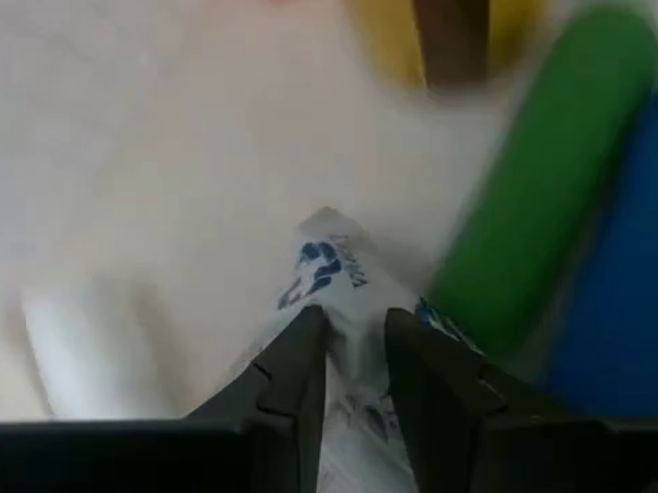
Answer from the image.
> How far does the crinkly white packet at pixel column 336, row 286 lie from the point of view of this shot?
Around 4.2 inches.
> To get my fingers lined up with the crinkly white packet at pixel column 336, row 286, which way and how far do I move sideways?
0.3 inches left.
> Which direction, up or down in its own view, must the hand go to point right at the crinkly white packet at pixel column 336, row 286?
Up.
